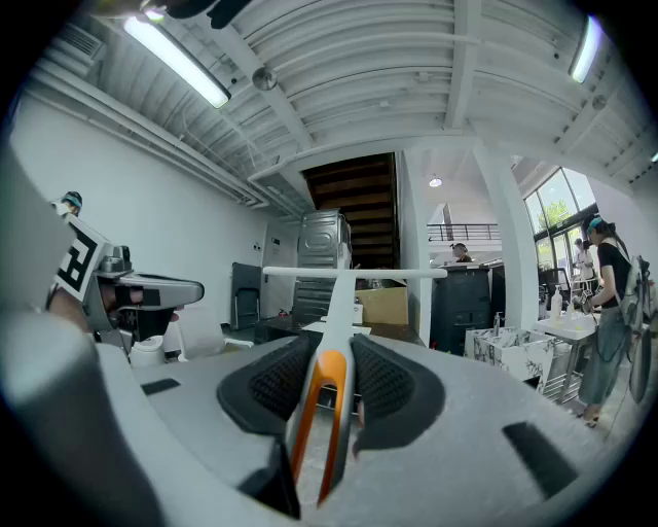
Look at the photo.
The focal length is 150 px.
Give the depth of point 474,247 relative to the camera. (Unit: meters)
4.62
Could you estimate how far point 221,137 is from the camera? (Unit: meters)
1.48
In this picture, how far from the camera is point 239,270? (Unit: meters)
2.37
